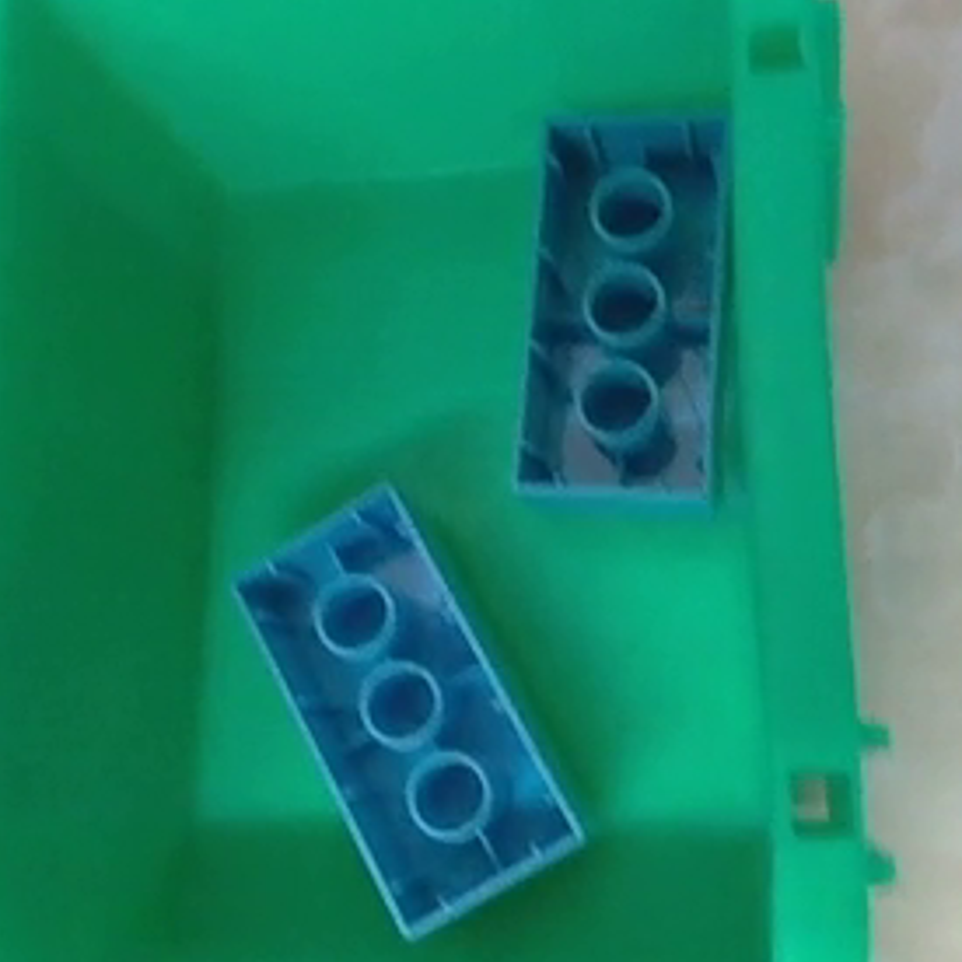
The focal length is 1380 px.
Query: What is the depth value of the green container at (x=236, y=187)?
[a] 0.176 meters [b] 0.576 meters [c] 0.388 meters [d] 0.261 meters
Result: [d]
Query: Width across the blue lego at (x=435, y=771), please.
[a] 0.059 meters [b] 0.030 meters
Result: [b]
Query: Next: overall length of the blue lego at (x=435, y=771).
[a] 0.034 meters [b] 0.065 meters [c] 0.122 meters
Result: [b]
